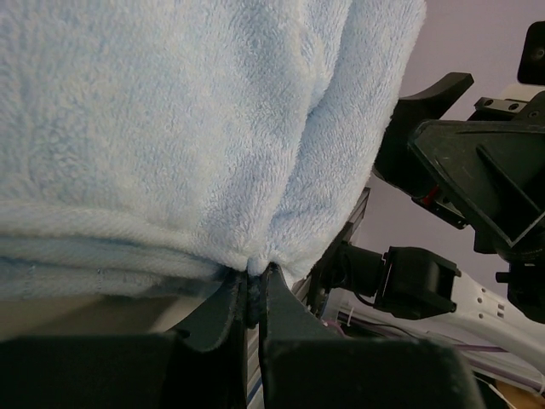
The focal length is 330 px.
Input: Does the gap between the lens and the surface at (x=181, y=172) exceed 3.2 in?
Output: Yes
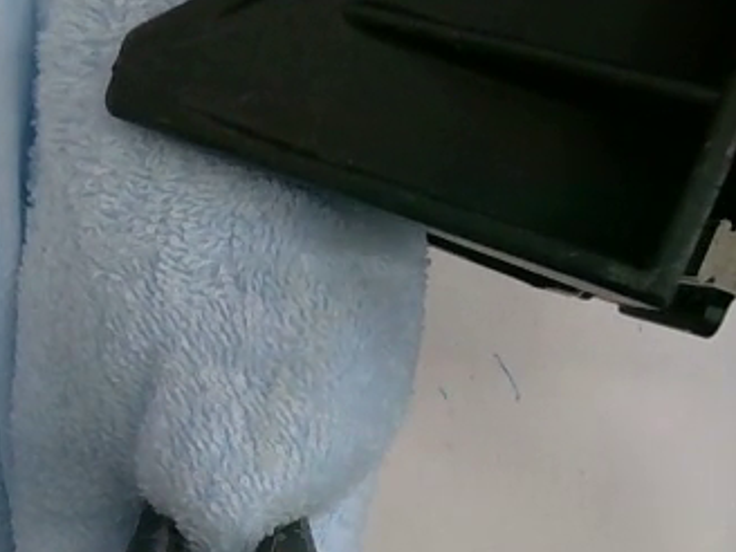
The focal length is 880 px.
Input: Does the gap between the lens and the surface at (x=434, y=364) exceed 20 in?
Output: No
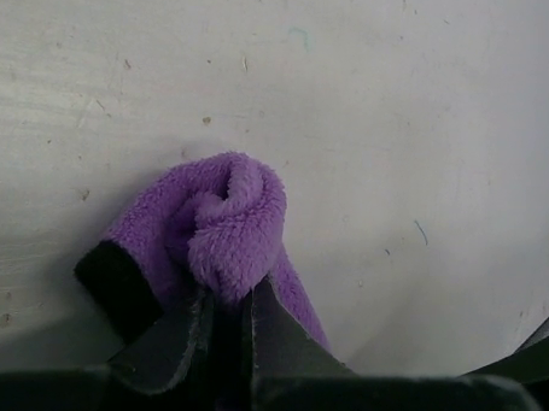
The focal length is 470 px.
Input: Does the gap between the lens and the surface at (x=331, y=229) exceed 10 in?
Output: No
